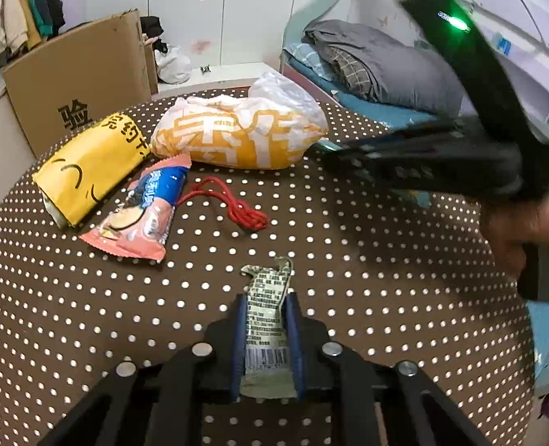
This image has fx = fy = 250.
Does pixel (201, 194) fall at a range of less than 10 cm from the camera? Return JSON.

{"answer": false}

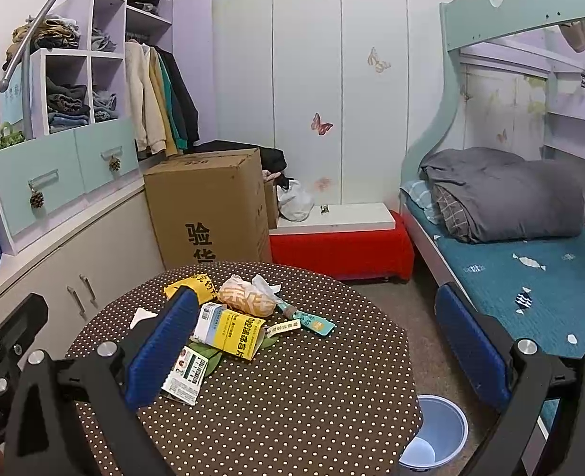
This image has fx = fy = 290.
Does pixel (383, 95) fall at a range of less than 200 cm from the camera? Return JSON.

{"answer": true}

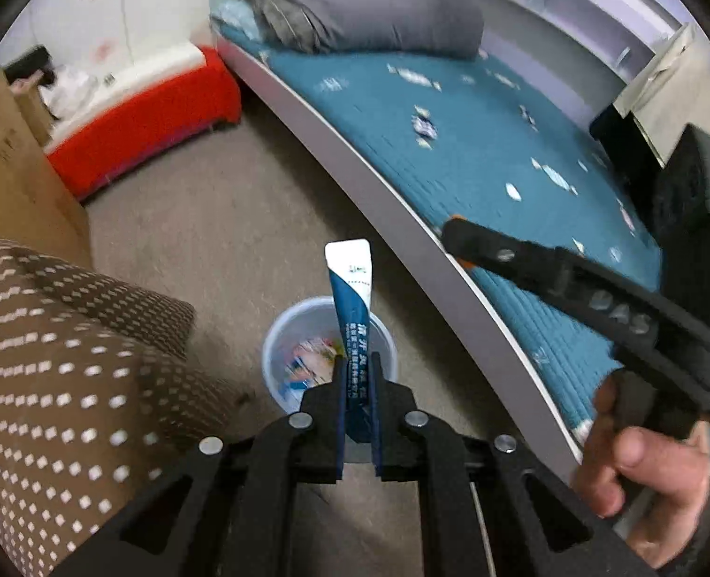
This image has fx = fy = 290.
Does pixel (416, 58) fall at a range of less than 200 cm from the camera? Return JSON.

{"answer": true}

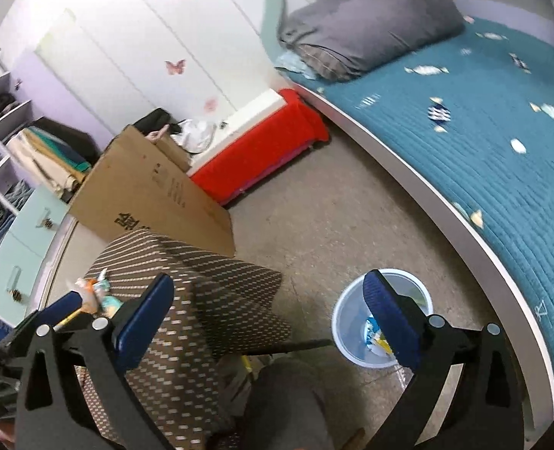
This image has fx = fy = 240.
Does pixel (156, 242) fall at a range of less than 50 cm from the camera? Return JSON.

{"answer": true}

